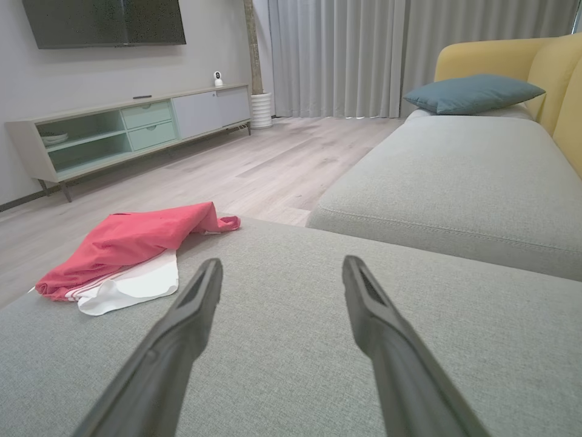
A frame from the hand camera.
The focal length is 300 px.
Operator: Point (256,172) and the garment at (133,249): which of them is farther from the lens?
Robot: point (256,172)
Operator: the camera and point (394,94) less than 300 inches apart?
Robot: yes
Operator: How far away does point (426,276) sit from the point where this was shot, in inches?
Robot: approx. 14.3 inches
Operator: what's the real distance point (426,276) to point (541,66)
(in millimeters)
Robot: approx. 2043 millimeters
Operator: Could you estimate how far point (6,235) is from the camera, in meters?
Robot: approx. 1.477 meters
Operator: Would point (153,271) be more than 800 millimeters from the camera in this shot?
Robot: no
